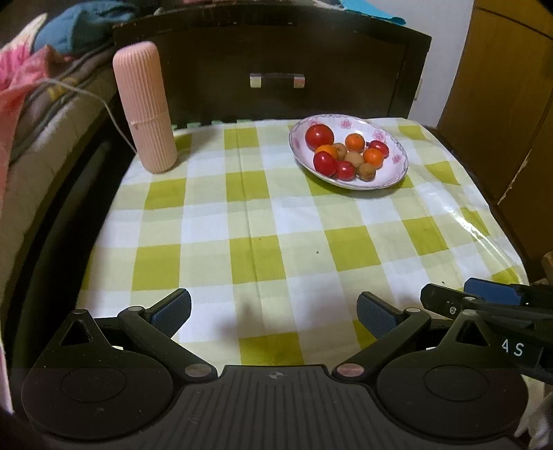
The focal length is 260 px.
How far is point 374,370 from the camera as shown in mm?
59

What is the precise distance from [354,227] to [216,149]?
9.55 inches

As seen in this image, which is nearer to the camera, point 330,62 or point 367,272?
point 367,272

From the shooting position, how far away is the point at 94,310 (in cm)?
22.0

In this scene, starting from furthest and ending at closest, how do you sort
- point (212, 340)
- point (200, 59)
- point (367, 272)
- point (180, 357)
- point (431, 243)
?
point (200, 59) → point (431, 243) → point (367, 272) → point (212, 340) → point (180, 357)

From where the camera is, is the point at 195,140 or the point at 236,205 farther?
the point at 195,140

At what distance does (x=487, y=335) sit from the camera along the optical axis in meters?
0.06

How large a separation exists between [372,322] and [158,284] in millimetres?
218

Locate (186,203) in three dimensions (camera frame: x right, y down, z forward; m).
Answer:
(-0.115, -0.040, 0.320)

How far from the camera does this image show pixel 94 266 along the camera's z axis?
0.817 feet

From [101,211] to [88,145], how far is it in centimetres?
11.4

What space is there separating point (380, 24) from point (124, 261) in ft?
1.69

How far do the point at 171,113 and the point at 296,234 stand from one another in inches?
12.96

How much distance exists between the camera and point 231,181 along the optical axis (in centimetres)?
34.9

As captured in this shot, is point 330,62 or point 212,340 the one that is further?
point 330,62

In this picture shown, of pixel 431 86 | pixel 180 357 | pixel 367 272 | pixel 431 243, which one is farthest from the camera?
pixel 431 86

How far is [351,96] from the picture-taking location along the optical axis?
16.37 inches

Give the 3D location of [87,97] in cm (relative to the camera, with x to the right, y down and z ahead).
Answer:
(-27.4, -20.0, 26.4)

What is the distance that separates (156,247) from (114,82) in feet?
1.09

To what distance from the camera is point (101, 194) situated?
32.0cm

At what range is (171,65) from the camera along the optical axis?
1.114 feet

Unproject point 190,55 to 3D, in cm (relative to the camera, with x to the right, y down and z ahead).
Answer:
(-13.9, -29.0, 33.1)

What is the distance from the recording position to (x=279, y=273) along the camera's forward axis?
0.27 m
